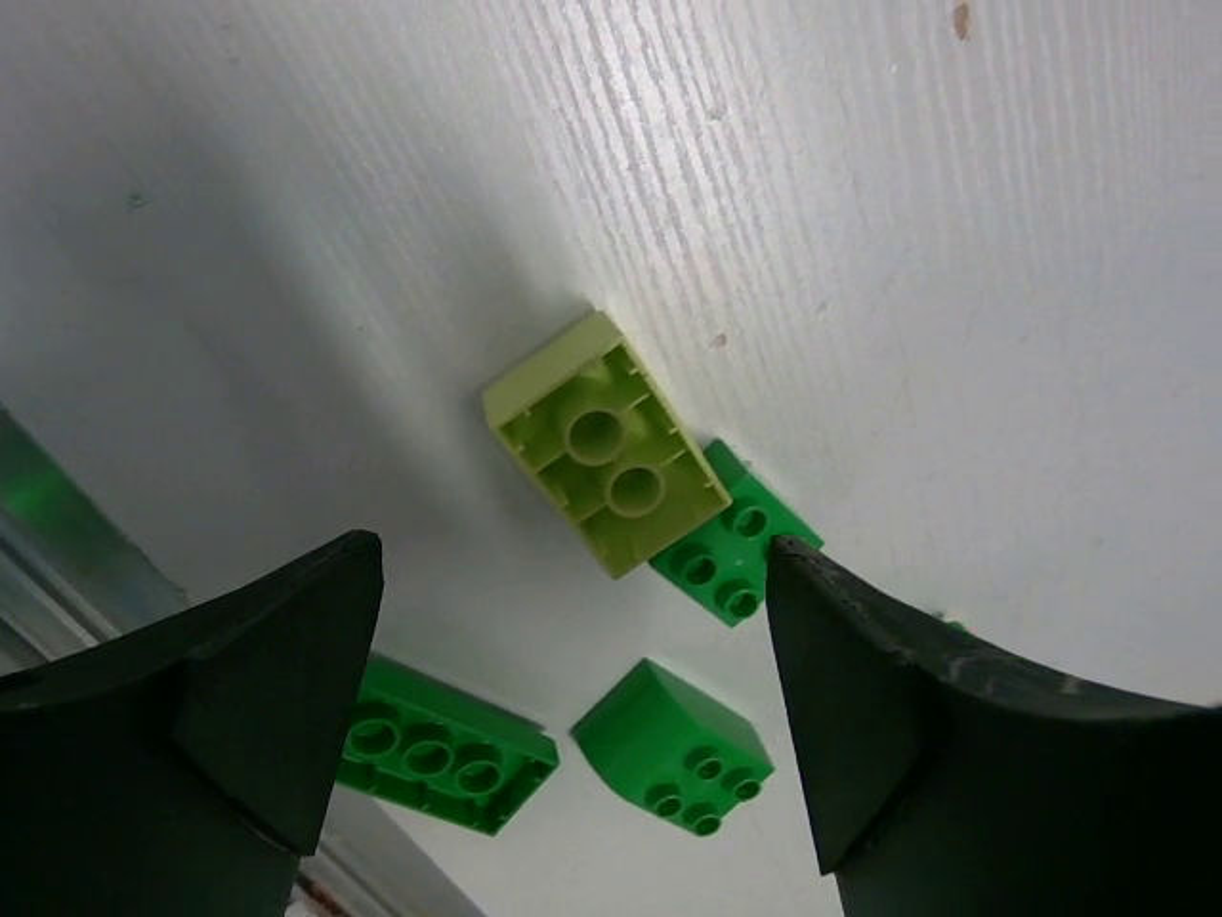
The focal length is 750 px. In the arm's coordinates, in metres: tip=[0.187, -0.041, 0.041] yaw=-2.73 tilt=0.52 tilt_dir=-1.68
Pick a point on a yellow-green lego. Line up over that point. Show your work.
Yellow-green lego: at (579, 411)
Where the gripper would land: (558, 525)
Offset right in the image ≈ 0.005 m
Offset up in the image ≈ 0.025 m
Image right, in the arm's axes = (cos(yaw), sin(yaw)) = (cos(-2.73), sin(-2.73)) = (-0.916, -0.400)
Image up, in the arm's axes = (-sin(yaw), cos(yaw)) = (0.400, -0.916)
Move = offset right × image right + offset up × image up = 0.005 × (-0.916, -0.400) + 0.025 × (0.400, -0.916) = (0.005, -0.025) m
New position = tip + move = (0.187, -0.041) + (0.005, -0.025) = (0.192, -0.066) m
Length of the move = √(0.005² + (-0.025)²) = 0.025 m
Lined up already (within 0.02 m)? 0.025 ≥ 0.02, so no
